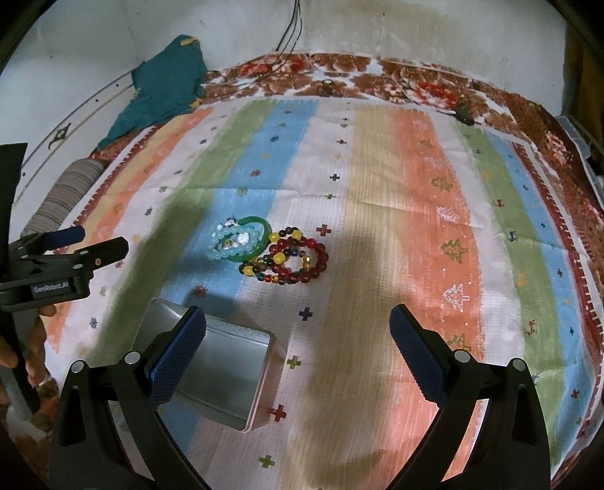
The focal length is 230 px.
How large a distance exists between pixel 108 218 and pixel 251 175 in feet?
1.156

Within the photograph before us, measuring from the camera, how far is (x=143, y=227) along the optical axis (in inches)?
14.00

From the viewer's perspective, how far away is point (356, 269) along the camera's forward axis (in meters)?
0.278

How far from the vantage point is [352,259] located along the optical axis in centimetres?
28.5

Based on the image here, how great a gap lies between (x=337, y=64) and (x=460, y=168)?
0.615m

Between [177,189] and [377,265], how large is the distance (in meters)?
0.384

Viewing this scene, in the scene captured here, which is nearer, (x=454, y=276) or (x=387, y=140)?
(x=454, y=276)

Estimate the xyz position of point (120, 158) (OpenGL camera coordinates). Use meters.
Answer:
(-0.601, 0.292, -0.555)

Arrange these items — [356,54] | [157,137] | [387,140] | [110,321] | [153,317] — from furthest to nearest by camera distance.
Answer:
[356,54]
[157,137]
[387,140]
[110,321]
[153,317]

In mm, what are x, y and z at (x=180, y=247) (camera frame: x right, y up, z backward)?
(-185, -1, -323)

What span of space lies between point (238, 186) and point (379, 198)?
23.6 cm

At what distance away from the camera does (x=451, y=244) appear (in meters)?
0.280

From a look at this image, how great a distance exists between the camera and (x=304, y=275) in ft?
0.910

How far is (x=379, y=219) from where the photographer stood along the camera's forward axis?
1.019 ft

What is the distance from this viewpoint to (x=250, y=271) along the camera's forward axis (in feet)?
0.922

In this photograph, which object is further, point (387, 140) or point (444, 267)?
point (387, 140)

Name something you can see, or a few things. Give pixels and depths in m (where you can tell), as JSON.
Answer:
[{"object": "pale blue bead bracelet", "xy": [215, 253]}, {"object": "green bangle", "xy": [267, 228]}, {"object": "shallow metal tin", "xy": [223, 368], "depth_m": 0.221}]

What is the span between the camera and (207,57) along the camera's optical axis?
73.5 cm
